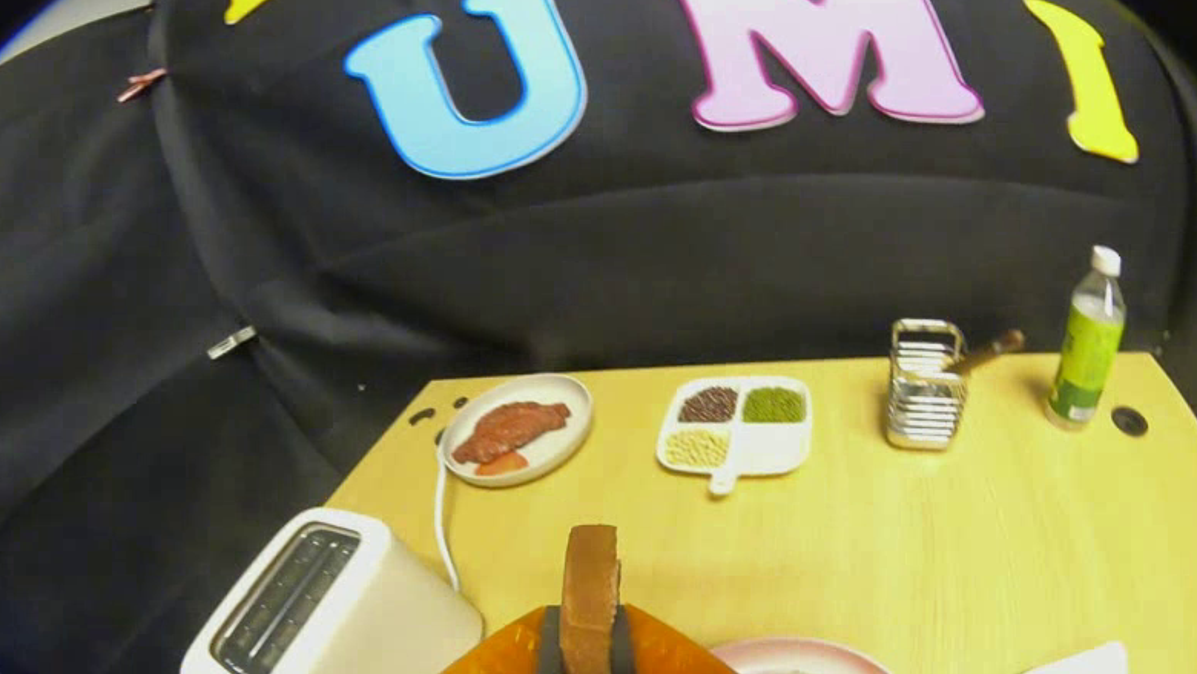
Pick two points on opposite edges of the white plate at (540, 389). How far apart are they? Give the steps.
True size ≈ 21.9 cm
Edge pixels: (445, 466), (591, 397)
Size in pixels = sqrt((591 - 445)^2 + (466 - 397)^2) = 161 px
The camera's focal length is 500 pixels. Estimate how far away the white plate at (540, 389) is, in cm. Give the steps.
Distance = focal length * true size / size in pixels = 500 * 21.9 / 161 = 68.0 cm
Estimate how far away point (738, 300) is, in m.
0.649
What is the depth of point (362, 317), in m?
0.856
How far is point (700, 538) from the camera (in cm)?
43.9
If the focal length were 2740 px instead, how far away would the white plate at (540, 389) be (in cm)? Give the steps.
Distance = focal length * true size / size in pixels = 2740 * 21.9 / 161 = 372.7 cm
